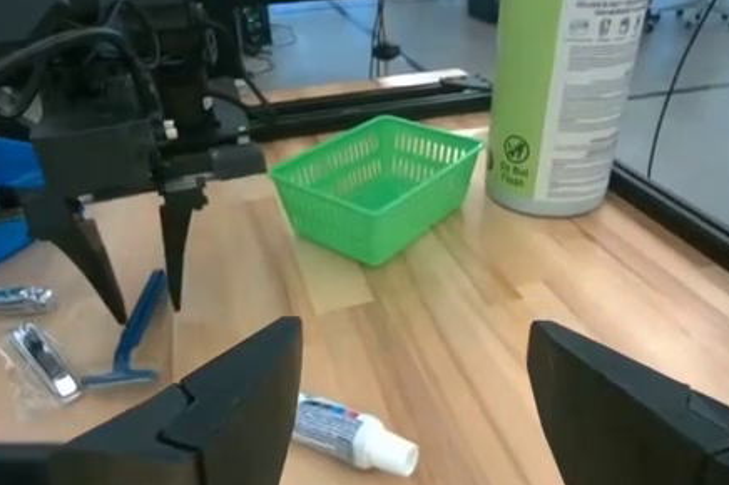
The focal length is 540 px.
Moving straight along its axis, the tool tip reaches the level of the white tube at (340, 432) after 4.5 in.
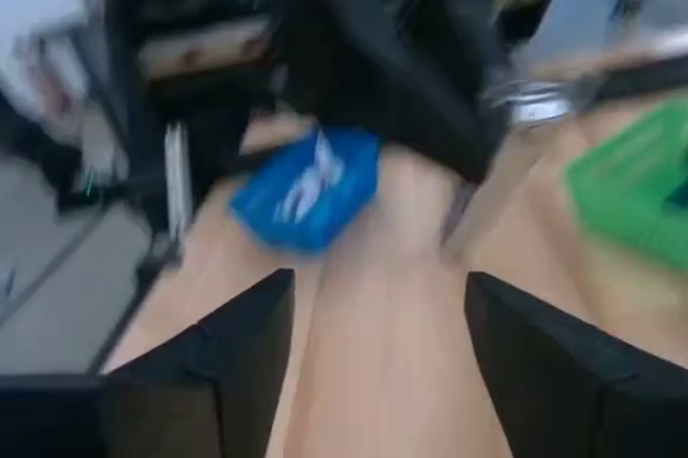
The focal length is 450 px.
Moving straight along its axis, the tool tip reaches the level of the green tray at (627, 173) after 11.2 in.
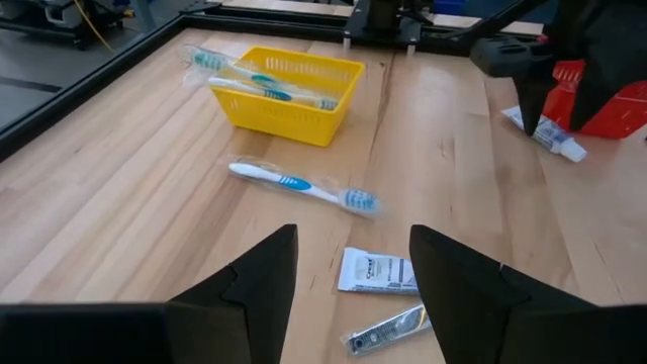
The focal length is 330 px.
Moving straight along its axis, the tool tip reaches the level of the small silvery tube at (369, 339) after 3.0 in.
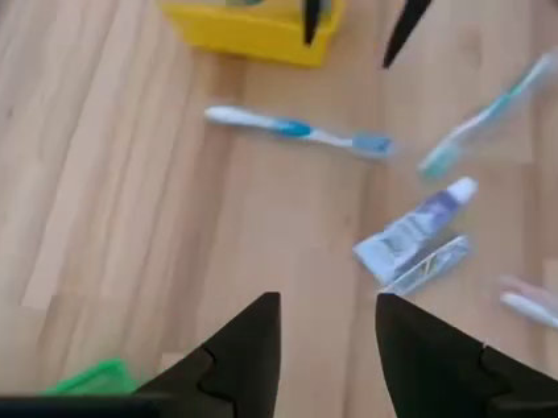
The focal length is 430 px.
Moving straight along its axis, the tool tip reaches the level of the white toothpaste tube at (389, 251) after 7.8 in.
